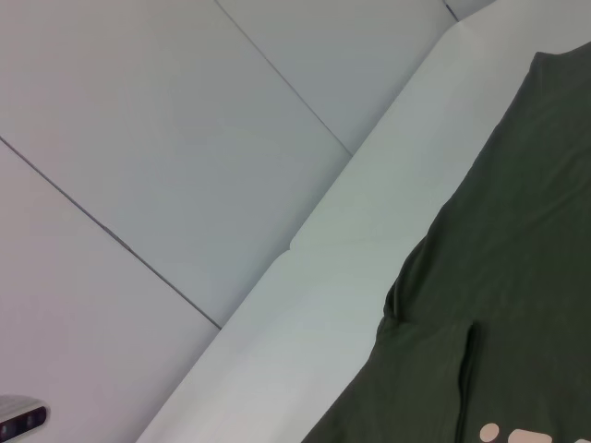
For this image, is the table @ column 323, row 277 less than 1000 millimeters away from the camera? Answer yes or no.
Yes
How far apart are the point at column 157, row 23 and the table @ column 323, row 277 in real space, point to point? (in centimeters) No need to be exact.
46 centimeters
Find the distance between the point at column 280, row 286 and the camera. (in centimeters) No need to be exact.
80 centimeters
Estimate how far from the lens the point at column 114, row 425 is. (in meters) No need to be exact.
0.79 meters
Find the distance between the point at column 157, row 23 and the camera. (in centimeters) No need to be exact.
84 centimeters
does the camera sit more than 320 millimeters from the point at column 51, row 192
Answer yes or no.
Yes
